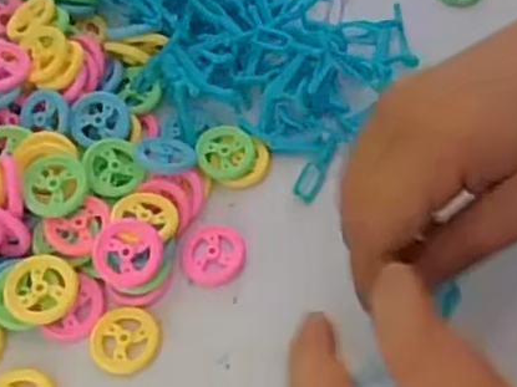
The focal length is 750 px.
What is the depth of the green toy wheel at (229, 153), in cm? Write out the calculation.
Opposite edges: (195, 151), (256, 151)
Physical size ≈ 3.1 cm
Apparent size = 256 − 195 = 61 px
Distance from the camera = focal length × physical size ÷ apparent size = 750 × 3.1 ÷ 61 = 38.1 cm
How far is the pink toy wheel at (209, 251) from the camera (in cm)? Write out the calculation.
Opposite edges: (180, 255), (246, 255)
Physical size ≈ 3.1 cm
Apparent size = 246 − 180 = 66 px
Distance from the camera = focal length × physical size ÷ apparent size = 750 × 3.1 ÷ 66 = 35.2 cm
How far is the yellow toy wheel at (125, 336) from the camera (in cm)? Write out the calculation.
Opposite edges: (88, 340), (161, 340)
Physical size ≈ 3.2 cm
Apparent size = 161 − 88 = 73 px
Distance from the camera = focal length × physical size ÷ apparent size = 750 × 3.2 ÷ 73 = 32.9 cm
